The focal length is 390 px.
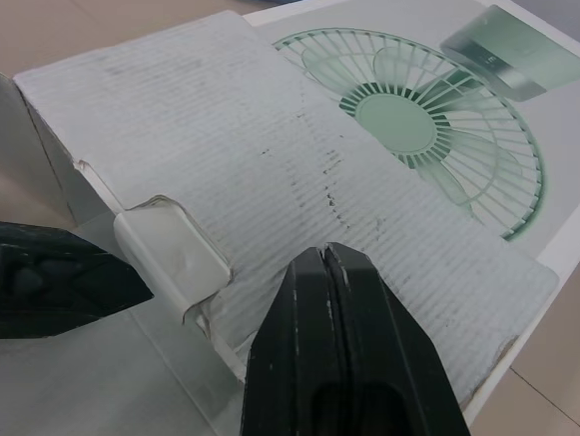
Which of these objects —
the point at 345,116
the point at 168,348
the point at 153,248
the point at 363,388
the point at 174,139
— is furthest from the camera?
the point at 168,348

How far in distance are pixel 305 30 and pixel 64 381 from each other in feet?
0.560

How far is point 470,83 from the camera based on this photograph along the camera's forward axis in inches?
6.30

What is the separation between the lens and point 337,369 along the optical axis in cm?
6.1

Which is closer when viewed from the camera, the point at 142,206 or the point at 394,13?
the point at 142,206

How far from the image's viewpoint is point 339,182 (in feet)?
0.390

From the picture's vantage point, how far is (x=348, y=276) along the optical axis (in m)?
0.081

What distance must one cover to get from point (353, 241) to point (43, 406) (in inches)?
5.36

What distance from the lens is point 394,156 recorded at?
0.423 ft

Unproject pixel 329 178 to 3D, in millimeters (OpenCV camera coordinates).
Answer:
(12, -12, 119)

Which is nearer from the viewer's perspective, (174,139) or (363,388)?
(363,388)

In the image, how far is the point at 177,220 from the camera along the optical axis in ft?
0.332

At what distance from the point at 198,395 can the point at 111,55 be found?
13.2 centimetres

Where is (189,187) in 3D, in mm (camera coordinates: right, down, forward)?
(-28, -8, 108)

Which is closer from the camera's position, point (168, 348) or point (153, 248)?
point (153, 248)

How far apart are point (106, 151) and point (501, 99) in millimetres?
148

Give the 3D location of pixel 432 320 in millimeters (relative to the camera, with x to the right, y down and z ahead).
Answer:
(36, 26, 97)

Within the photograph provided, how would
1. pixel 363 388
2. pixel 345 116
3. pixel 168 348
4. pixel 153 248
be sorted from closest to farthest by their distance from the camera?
pixel 363 388
pixel 153 248
pixel 345 116
pixel 168 348

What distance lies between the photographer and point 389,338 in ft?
0.215

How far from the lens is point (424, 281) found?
4.07 inches

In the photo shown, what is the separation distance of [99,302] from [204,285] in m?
0.045

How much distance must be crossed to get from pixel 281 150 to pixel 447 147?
2.34 inches

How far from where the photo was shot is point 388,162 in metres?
0.127
